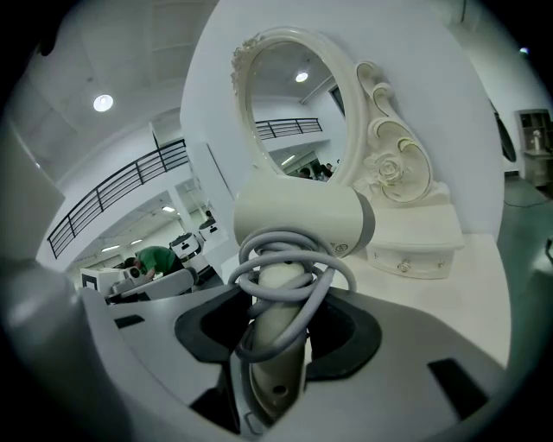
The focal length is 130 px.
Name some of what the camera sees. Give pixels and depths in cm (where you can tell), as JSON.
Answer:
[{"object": "hair dryer", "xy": [302, 219], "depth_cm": 10.2}, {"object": "grey cord", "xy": [289, 263]}, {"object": "oval mirror", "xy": [294, 111]}, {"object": "white desk", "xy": [458, 286]}]

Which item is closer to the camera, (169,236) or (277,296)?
(277,296)

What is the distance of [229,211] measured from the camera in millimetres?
1442

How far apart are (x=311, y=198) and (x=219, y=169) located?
1566 mm

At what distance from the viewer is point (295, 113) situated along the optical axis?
413.2 centimetres

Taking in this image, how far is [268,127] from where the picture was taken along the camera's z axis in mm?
3799

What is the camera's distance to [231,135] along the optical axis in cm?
78.5

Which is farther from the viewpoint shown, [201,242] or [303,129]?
[303,129]

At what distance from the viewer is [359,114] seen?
0.20 meters

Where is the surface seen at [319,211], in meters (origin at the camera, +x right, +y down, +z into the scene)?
(0.033, -0.007, 0.102)

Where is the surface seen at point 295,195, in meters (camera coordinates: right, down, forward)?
(0.014, -0.020, 0.104)

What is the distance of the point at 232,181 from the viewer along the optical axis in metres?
1.23

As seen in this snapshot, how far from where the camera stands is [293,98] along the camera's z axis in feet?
13.33

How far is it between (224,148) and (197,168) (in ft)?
1.67

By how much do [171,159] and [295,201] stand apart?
4.36 meters

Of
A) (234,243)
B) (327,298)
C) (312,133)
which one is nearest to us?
(327,298)

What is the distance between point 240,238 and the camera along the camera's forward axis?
10.8 cm

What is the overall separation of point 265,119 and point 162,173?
3476mm
